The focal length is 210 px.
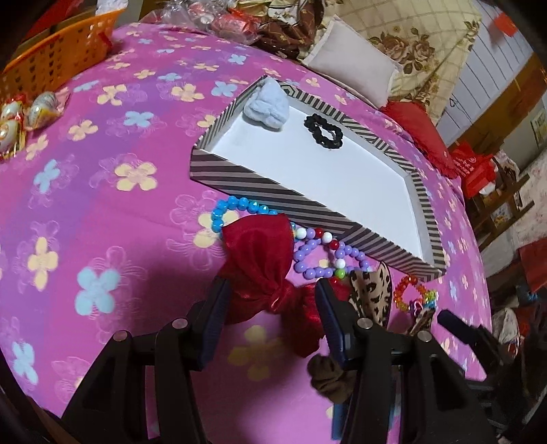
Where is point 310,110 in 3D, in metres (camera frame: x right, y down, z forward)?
(0.059, -0.193, 0.298)

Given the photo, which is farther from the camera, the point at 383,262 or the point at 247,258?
the point at 383,262

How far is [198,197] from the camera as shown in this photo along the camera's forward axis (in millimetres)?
166

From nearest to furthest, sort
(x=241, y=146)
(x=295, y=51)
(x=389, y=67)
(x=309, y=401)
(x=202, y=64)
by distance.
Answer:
(x=309, y=401), (x=241, y=146), (x=202, y=64), (x=295, y=51), (x=389, y=67)

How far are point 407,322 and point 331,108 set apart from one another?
324 mm

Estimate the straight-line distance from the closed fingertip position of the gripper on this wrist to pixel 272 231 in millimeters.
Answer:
34

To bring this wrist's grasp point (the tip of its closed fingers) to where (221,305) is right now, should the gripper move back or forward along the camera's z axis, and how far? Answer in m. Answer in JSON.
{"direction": "back", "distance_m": 0.039}

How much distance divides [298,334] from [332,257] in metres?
0.080

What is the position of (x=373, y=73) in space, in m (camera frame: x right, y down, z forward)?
(0.428, -0.667, 0.639)

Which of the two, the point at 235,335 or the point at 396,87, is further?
the point at 396,87

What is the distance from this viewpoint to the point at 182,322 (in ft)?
0.238

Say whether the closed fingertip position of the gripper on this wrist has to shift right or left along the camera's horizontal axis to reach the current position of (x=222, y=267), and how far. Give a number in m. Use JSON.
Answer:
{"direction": "left", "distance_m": 0.034}

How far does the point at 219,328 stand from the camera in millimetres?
87

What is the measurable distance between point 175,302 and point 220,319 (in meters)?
0.052

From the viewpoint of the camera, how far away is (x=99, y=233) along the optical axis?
11.7 centimetres

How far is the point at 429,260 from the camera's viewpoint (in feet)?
0.796

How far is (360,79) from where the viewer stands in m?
0.639

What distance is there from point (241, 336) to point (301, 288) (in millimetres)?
55

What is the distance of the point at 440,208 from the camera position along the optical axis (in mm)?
409

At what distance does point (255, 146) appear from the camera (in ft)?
0.720

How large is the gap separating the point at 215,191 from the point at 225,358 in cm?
13.3

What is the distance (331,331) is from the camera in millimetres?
82

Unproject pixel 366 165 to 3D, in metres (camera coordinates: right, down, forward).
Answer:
(0.148, -0.102, 0.304)

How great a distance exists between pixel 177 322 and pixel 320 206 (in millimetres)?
128

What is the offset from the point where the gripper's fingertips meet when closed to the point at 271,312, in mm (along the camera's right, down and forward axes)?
(-1, 26, 15)

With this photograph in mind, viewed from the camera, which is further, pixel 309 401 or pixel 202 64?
pixel 202 64

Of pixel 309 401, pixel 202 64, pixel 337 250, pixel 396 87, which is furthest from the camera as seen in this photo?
pixel 396 87
